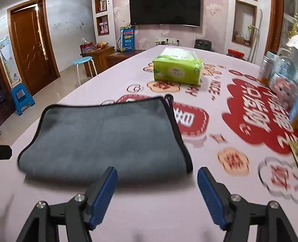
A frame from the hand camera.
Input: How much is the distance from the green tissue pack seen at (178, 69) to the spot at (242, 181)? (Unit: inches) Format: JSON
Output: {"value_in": 12.4}
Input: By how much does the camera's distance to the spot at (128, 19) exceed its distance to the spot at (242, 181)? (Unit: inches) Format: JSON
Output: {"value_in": 70.5}
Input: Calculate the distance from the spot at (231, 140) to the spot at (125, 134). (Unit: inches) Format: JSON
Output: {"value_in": 7.4}
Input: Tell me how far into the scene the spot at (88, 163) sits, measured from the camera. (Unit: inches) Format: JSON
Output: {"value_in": 7.4}
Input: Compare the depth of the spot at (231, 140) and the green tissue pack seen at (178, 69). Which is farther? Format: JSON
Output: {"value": "green tissue pack seen at (178, 69)"}
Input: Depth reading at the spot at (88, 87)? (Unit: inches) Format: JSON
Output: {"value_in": 16.7}
